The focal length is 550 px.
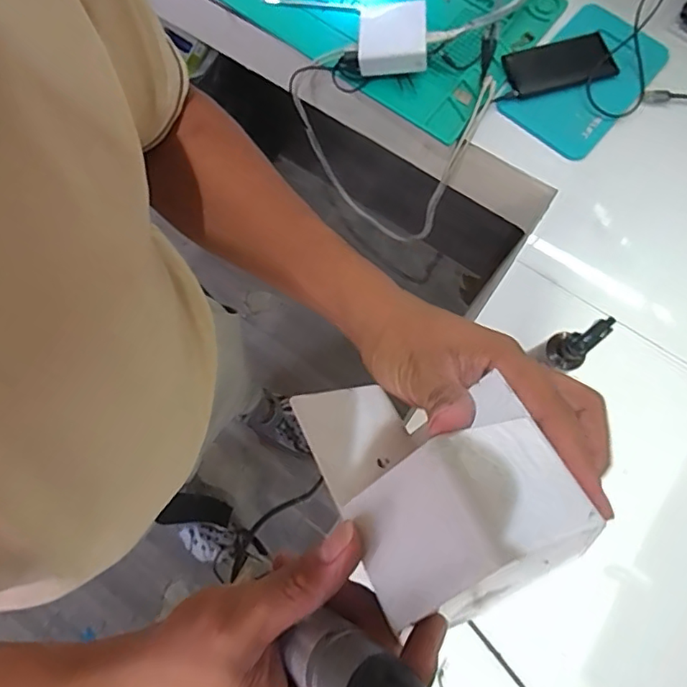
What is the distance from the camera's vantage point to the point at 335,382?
4.709ft

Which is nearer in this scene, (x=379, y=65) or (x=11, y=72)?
(x=11, y=72)

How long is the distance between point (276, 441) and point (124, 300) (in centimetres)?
113.7

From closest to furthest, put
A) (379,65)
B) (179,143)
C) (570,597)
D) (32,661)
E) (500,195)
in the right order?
(32,661), (179,143), (570,597), (379,65), (500,195)

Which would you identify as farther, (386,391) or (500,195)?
(500,195)

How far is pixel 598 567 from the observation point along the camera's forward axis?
0.58 m

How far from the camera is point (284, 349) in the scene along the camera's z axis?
4.767ft

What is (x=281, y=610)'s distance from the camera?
0.760 feet

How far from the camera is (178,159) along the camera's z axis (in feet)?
1.26

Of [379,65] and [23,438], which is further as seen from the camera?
[379,65]

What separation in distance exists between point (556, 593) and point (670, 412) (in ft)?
0.78

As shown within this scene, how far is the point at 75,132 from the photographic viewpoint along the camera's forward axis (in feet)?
0.74

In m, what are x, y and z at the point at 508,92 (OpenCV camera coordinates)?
(0.219, -0.335, 0.723)

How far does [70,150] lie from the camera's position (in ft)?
0.74

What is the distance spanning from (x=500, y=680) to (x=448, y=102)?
67.7cm

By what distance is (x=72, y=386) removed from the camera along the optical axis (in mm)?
265

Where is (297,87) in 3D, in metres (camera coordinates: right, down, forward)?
(-0.069, -0.378, 0.794)

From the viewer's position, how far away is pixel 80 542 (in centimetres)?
34.3

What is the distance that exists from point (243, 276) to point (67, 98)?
4.186 ft

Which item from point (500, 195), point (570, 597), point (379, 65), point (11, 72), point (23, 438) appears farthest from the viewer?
point (500, 195)

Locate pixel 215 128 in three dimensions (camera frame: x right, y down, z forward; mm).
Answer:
(-90, -152, 381)

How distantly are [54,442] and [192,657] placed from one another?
0.393 feet

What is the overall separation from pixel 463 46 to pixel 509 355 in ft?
1.91
